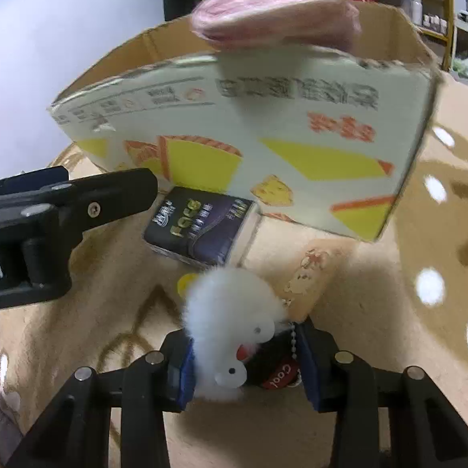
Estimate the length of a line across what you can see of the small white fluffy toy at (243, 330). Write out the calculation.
Physical size ≈ 3.6 cm
Opposite edges: (193, 338), (282, 325)
Size in the image = √((282 − 193)² + (338 − 325)²) = 90 px
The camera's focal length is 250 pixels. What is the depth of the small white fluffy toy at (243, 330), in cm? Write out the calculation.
Depth = focal length × physical size / size in the image = 250 × 3.6 / 90 = 10.0 cm
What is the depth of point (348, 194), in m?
0.109
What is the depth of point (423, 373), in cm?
6.0
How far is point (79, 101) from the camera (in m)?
0.103
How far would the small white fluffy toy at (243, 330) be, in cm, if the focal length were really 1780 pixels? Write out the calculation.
Depth = focal length × physical size / size in the image = 1780 × 3.6 / 90 = 71.2 cm
